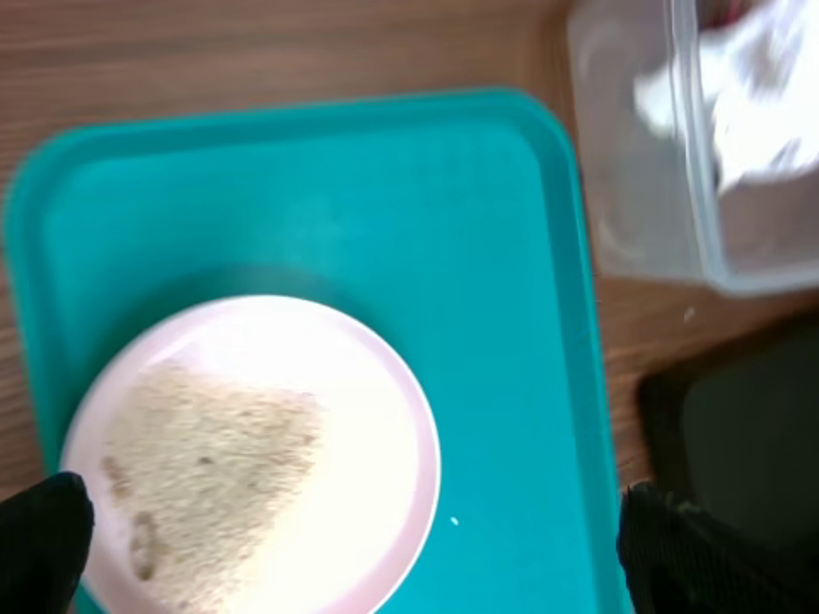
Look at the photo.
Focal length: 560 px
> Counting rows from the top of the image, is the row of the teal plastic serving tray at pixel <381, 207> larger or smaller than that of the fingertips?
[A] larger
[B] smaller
B
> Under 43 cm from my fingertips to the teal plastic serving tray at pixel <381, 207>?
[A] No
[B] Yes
B
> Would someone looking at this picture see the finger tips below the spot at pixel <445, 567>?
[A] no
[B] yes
A
